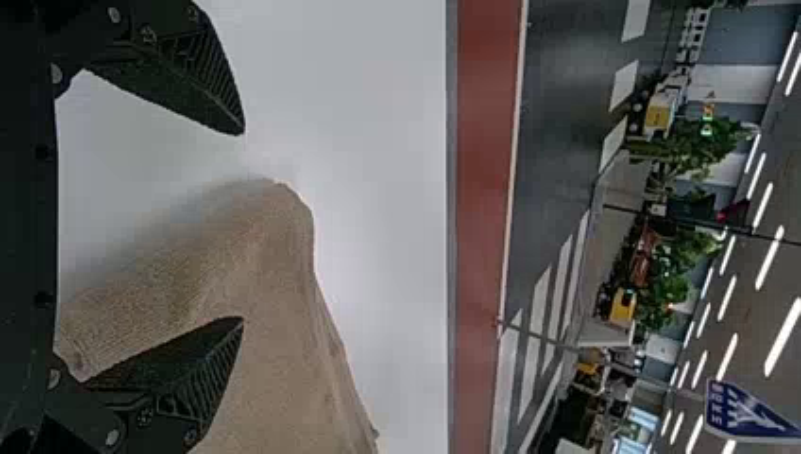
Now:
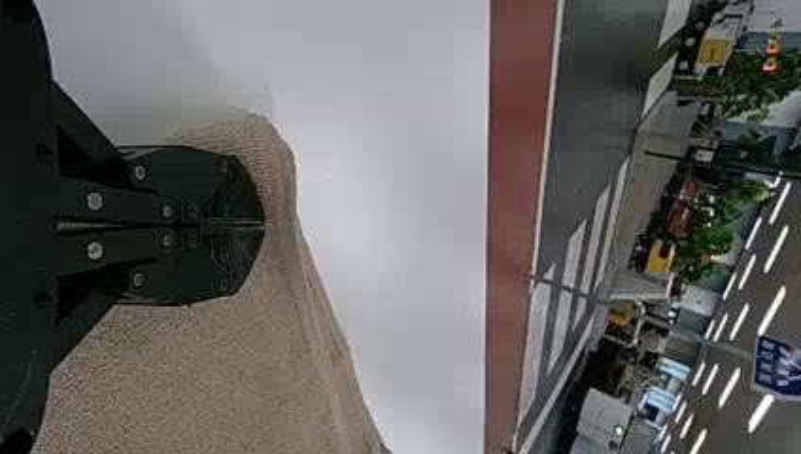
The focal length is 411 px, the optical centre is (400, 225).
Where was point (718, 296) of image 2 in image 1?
[679, 344]
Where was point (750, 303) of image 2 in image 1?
[708, 351]
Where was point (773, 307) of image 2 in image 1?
[728, 354]
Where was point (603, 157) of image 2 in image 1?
[564, 209]
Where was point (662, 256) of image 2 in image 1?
[624, 304]
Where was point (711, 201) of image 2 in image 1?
[667, 252]
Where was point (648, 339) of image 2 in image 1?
[616, 389]
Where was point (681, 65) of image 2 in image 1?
[631, 127]
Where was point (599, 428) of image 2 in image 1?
out of view
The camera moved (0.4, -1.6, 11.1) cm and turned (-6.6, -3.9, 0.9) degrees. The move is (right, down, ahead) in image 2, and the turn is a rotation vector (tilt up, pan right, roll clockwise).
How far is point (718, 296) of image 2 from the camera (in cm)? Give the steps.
Match in image 1: (679, 344)
Lens distortion: small
With the camera's turn undone = (679, 344) rotated by (6.6, 3.9, -0.9) degrees = (715, 294)
Disparity in x = 715 - 718 = -3 px, too small to triangulate
Depth: about 993.1 cm
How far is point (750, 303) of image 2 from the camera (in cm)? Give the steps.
Match in image 1: (708, 351)
Lens distortion: small
With the camera's turn undone = (708, 351) rotated by (6.6, 3.9, -0.9) degrees = (746, 301)
Disparity in x = 746 - 750 = -4 px, too small to triangulate
Depth: about 808.4 cm
